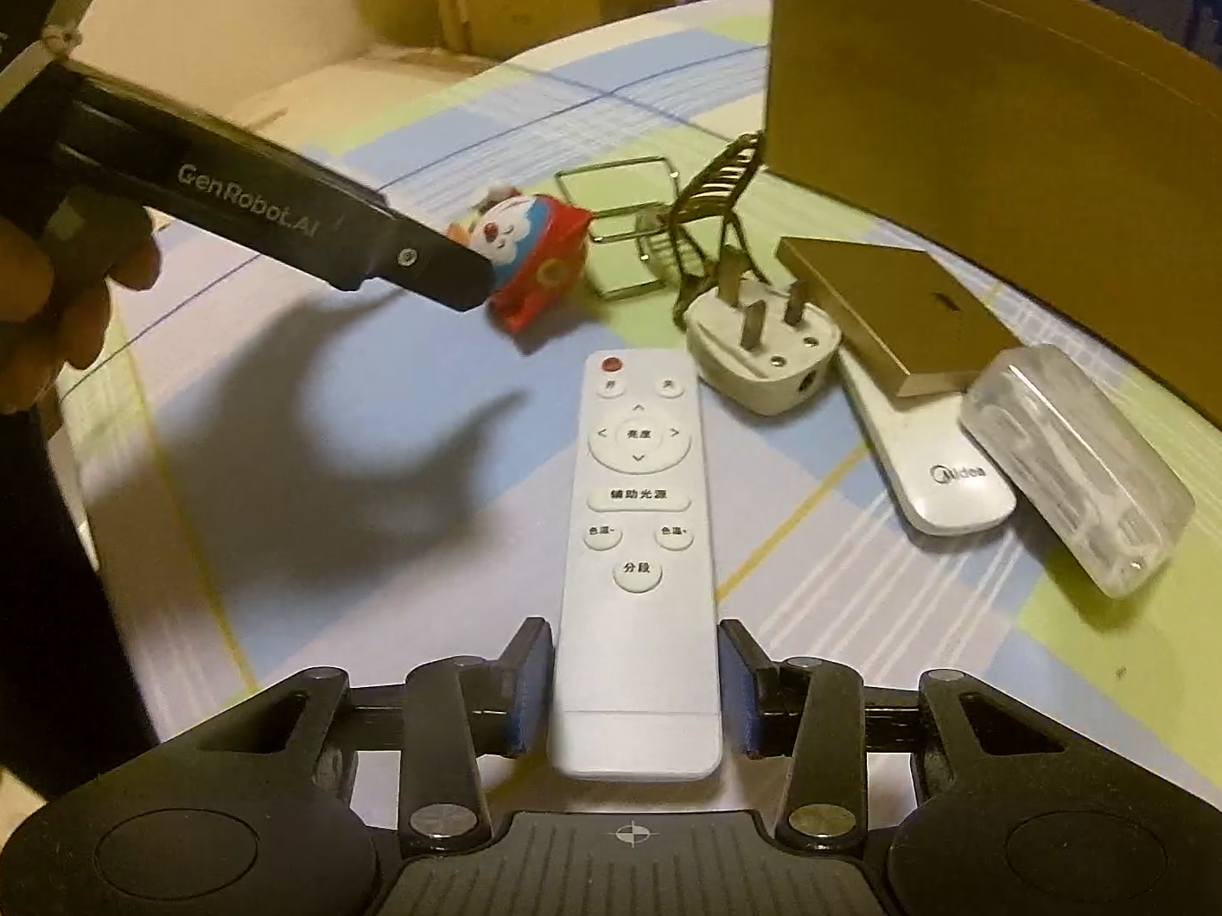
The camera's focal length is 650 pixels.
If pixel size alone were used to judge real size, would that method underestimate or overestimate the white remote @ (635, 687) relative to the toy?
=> Overestimate
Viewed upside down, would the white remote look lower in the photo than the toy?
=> No
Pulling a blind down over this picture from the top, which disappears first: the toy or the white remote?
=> The toy
